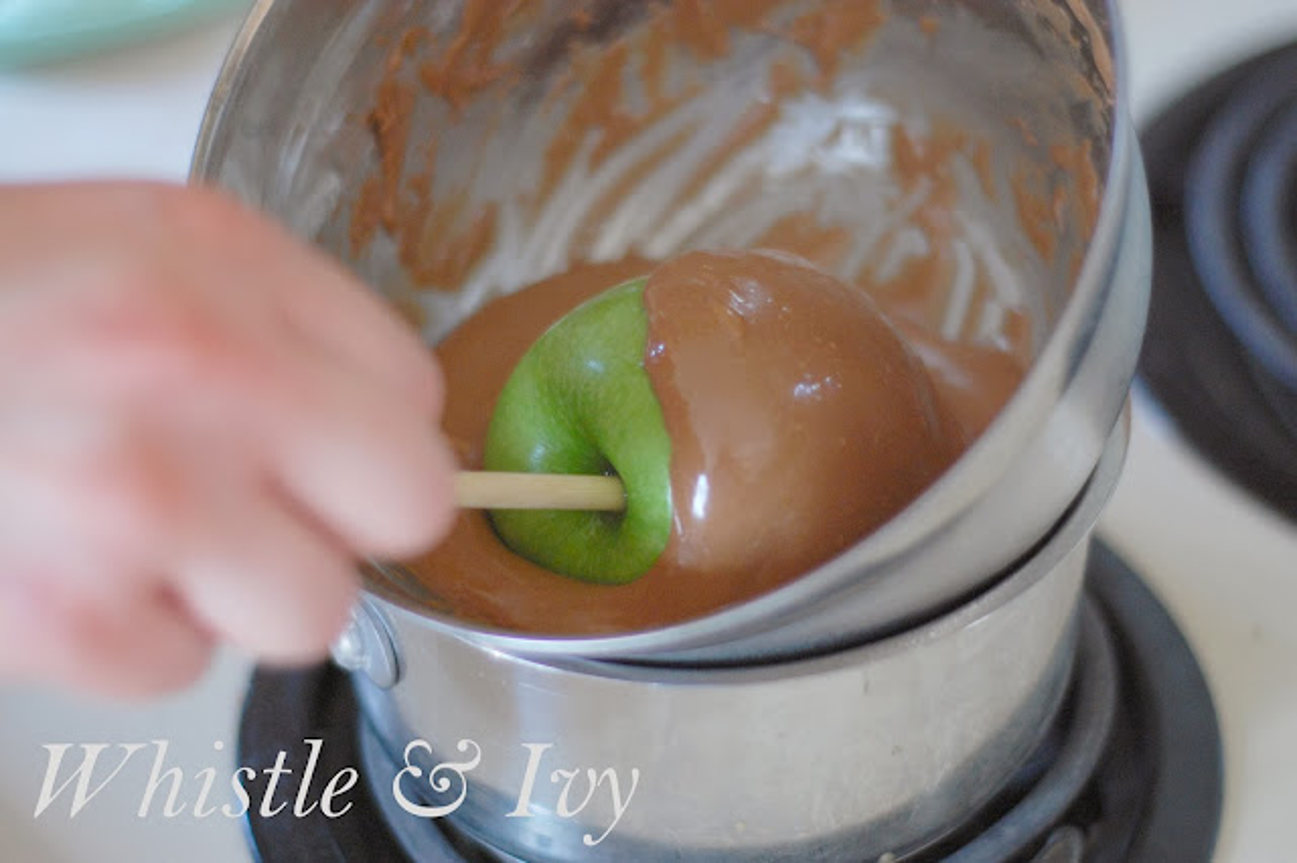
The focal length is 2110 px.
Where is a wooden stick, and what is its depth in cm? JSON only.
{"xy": [538, 491], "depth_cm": 40.8}
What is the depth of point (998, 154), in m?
0.516
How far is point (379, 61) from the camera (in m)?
0.492
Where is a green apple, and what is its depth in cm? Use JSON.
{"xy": [586, 436], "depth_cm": 46.0}
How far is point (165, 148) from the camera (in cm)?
57.9
